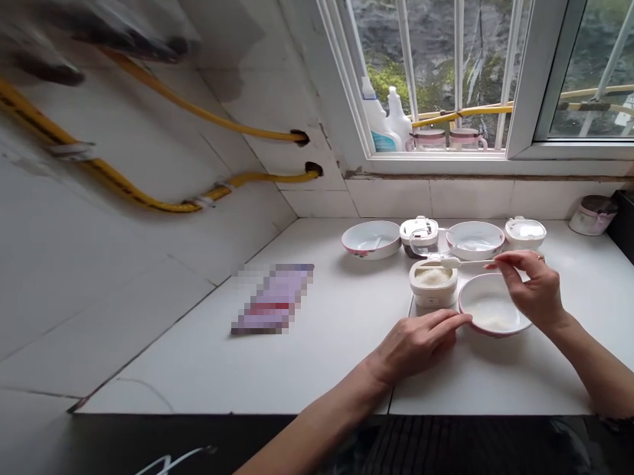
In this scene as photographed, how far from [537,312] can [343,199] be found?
555 mm

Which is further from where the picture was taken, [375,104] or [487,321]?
[375,104]

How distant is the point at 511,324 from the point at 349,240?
369mm

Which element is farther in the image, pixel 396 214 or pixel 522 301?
pixel 396 214

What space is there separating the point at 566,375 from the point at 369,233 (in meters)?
0.466

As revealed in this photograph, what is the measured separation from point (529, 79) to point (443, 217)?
42.0 cm

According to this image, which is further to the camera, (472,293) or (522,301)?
(472,293)

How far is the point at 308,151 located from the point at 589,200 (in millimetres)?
642

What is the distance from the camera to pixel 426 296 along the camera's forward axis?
0.352 metres

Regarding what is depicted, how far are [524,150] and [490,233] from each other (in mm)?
257

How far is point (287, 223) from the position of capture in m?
0.758

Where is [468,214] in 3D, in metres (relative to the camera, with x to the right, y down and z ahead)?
(0.336, -0.074, 0.523)

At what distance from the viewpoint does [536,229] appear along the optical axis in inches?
12.90

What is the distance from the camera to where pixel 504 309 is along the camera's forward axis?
12.05 inches

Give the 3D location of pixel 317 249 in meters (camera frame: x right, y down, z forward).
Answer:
(0.000, 0.037, 0.623)

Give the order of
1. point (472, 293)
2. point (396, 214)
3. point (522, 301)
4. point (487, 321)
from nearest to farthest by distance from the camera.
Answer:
1. point (522, 301)
2. point (487, 321)
3. point (472, 293)
4. point (396, 214)

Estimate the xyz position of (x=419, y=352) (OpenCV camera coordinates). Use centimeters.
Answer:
(10.3, 17.7, 27.1)

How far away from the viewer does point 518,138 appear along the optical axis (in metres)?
0.358

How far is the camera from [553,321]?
0.194 metres

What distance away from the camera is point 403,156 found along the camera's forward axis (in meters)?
0.546

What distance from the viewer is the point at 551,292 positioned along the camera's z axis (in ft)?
0.627

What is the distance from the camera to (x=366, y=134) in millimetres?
551

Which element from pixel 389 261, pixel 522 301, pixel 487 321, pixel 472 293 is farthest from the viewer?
pixel 389 261
